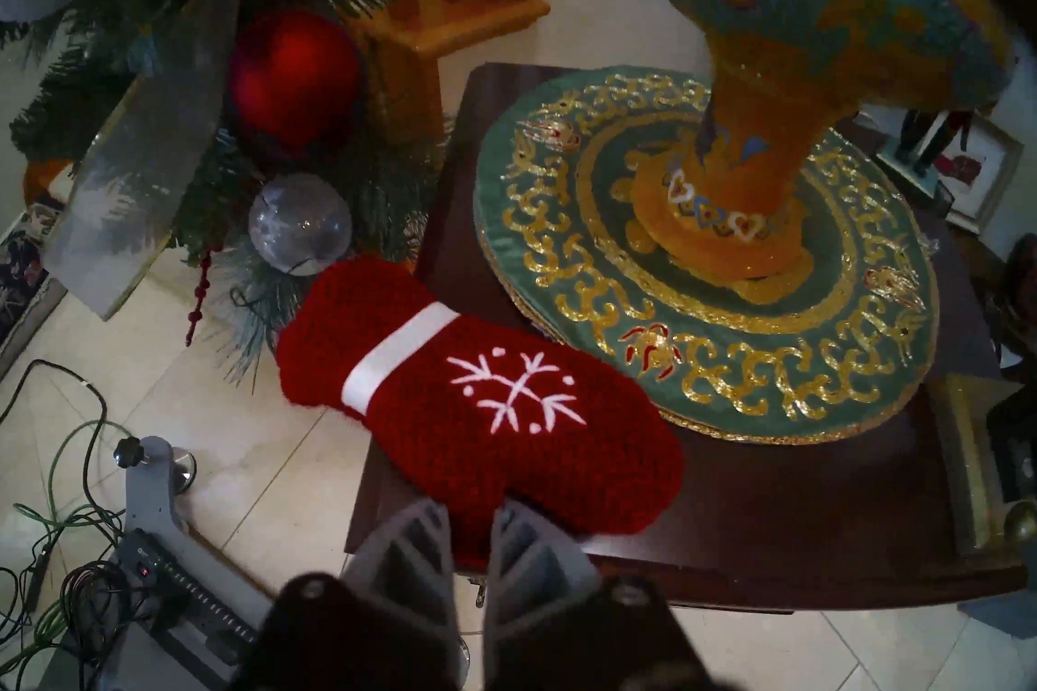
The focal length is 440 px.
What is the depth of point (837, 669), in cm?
65.5
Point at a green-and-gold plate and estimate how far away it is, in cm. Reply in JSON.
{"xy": [743, 361], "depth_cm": 17.6}
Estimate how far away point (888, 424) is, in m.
0.165
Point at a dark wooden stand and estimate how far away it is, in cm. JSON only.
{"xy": [840, 524], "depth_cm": 15.0}
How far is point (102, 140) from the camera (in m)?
0.175
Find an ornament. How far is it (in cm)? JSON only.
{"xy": [301, 223], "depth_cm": 31.8}
